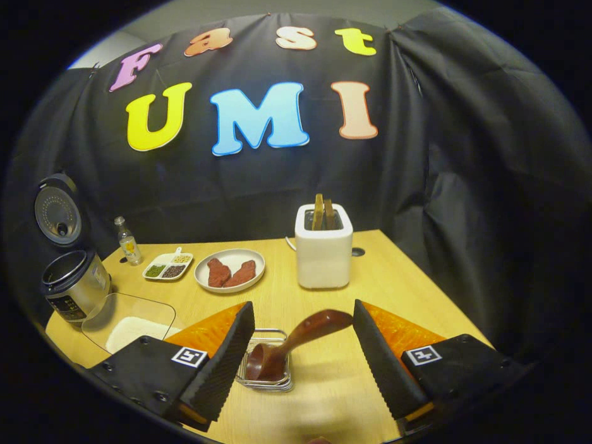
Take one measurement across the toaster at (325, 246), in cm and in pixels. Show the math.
Actual size ≈ 11.1 cm
Opposite edges: (296, 246), (351, 246)
Size in pixels = 351 - 296 = 55 px
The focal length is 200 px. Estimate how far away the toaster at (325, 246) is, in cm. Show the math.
Distance = focal length · actual size / size in pixels = 200 · 11.1 / 55 = 40.4 cm
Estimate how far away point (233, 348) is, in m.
0.084
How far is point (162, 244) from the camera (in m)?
0.744
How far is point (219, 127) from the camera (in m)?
0.630
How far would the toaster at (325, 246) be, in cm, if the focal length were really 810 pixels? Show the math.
Distance = focal length · actual size / size in pixels = 810 · 11.1 / 55 = 163.5 cm
